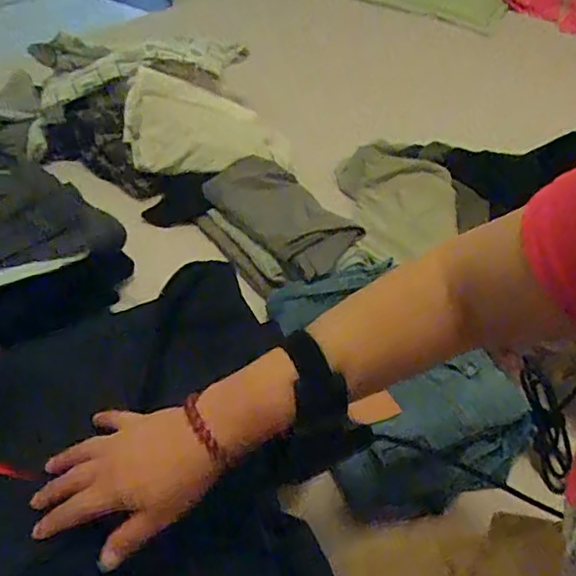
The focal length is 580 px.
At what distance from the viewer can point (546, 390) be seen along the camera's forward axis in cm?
60.3

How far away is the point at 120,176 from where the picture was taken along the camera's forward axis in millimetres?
938

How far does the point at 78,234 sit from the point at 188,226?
0.23m

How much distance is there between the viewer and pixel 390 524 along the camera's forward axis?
55.0cm

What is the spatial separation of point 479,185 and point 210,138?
0.46 meters

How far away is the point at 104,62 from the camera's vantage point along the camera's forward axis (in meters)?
0.98

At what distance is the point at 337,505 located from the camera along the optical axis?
0.54 metres

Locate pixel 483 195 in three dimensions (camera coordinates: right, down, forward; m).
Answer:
(0.327, -0.155, 0.964)

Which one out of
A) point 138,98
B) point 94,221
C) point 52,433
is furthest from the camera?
point 138,98

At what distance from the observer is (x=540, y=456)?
61.0cm

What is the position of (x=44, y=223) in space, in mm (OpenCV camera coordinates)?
(-278, -74, 658)

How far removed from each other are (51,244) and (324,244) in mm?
342

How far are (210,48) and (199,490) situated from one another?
2.749 ft

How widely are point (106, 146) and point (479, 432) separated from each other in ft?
2.33

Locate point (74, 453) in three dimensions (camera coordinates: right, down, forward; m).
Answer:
(-0.162, 0.126, 0.437)

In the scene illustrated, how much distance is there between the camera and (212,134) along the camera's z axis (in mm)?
983

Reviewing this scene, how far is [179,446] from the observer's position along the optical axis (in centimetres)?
39.6

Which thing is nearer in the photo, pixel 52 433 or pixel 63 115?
pixel 52 433

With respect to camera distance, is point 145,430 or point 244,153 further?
point 244,153

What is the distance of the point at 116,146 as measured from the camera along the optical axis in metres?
0.93

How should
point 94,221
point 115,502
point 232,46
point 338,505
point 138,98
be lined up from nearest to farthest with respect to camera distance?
point 115,502, point 338,505, point 94,221, point 138,98, point 232,46

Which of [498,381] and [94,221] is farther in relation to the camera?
[94,221]

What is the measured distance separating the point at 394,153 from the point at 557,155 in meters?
0.27
